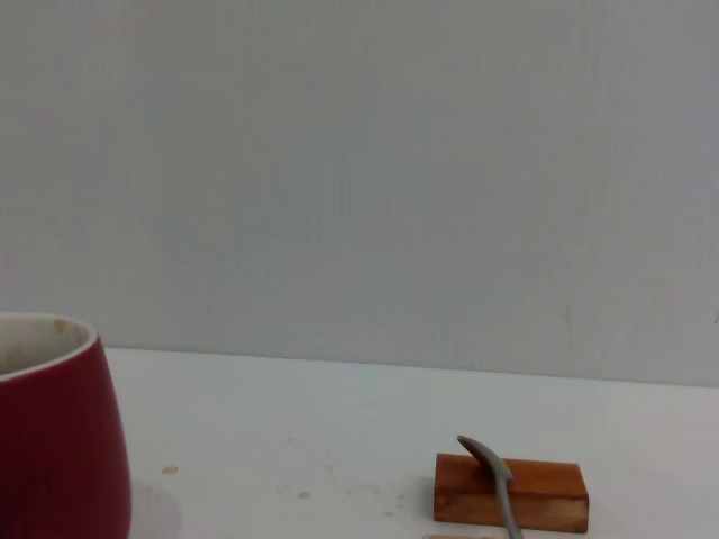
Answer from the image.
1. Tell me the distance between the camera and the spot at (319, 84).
41.2cm
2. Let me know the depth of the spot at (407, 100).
40.7cm
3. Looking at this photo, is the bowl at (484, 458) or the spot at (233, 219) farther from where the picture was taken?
the spot at (233, 219)
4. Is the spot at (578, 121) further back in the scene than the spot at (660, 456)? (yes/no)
yes
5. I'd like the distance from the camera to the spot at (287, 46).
40.9cm
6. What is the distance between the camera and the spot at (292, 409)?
38.5cm
